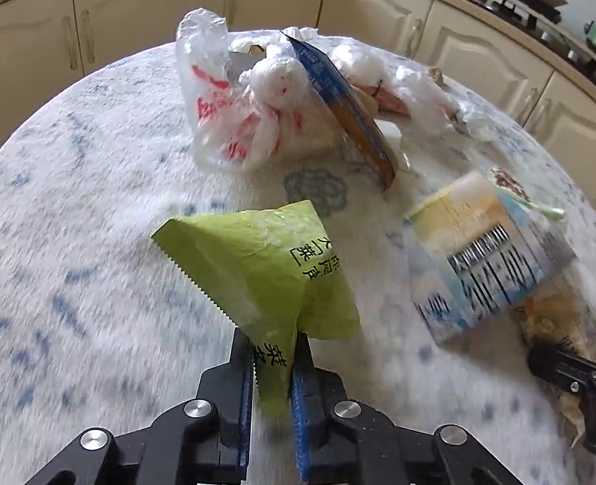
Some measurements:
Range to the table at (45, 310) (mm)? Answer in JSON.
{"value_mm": 108}
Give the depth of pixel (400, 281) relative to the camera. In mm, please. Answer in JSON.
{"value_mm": 159}
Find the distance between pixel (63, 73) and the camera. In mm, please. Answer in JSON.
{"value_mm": 584}
